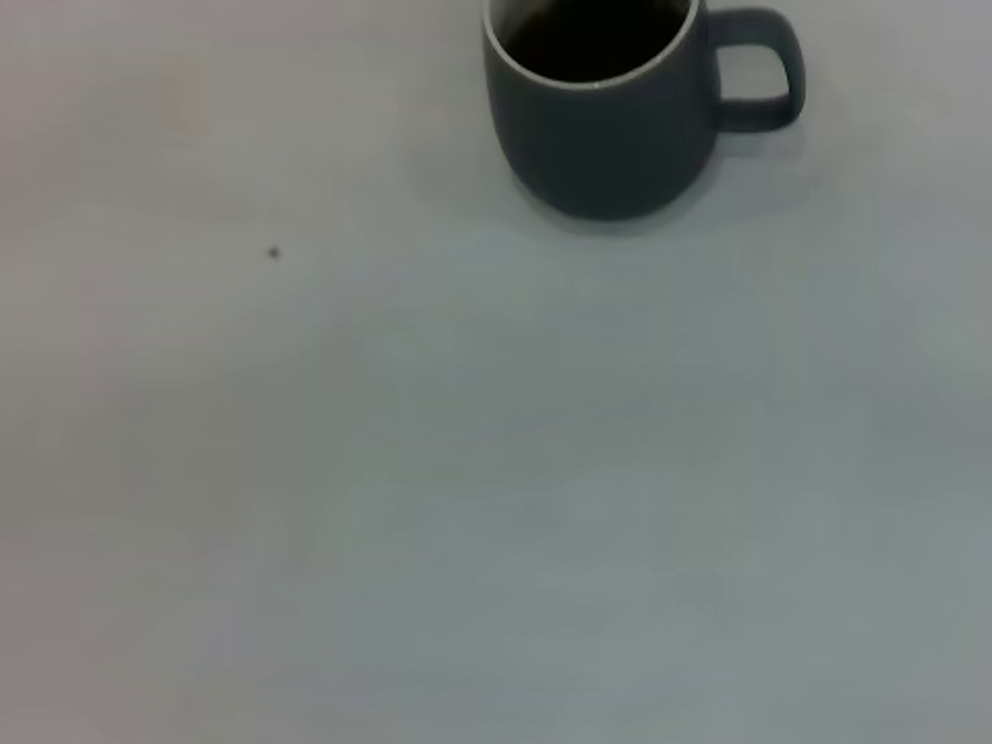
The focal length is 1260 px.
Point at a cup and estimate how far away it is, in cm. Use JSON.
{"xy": [611, 112], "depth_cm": 45.7}
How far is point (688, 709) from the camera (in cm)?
45.6
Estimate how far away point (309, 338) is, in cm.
52.1
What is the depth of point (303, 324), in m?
0.523
